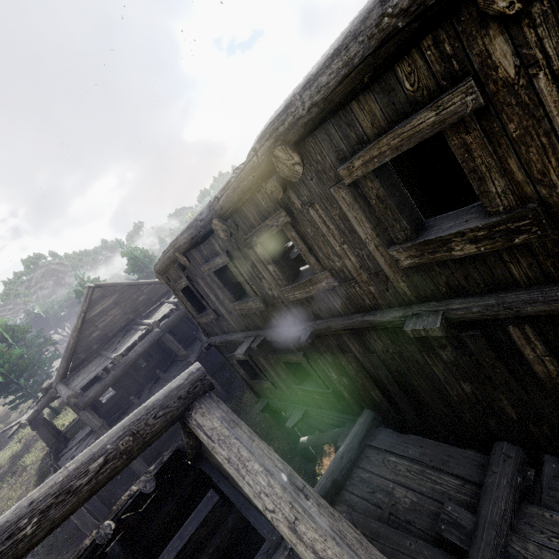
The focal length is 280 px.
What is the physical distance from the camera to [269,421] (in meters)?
12.9

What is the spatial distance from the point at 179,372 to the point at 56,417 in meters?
21.9

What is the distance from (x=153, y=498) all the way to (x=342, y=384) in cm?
558

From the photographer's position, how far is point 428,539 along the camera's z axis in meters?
3.42

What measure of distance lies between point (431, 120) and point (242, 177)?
8.23 ft

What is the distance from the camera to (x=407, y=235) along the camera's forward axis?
10.4 ft

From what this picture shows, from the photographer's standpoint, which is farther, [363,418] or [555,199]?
[363,418]

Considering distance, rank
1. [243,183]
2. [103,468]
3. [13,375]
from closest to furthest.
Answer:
[103,468] → [243,183] → [13,375]

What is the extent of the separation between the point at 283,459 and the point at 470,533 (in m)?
9.31

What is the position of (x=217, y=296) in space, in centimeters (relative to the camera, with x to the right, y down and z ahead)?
(-158, 43, 723)

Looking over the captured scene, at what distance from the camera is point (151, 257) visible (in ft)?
114

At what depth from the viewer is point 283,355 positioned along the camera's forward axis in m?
6.71

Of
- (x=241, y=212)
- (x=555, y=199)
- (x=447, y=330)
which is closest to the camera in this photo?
(x=555, y=199)

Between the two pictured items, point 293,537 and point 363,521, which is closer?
point 293,537

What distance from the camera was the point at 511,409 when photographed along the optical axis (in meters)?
3.83

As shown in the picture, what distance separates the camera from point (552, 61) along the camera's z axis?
1.88 meters

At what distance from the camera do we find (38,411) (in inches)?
629

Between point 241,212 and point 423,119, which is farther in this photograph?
point 241,212

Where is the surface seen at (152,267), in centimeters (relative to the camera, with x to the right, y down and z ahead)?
(-1474, -146, 3293)

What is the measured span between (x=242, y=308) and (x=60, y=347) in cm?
8834

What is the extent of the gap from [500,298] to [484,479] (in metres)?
2.43

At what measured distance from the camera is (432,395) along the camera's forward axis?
15.0 feet

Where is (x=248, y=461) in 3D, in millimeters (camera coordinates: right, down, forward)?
(-331, 1937, 3022)
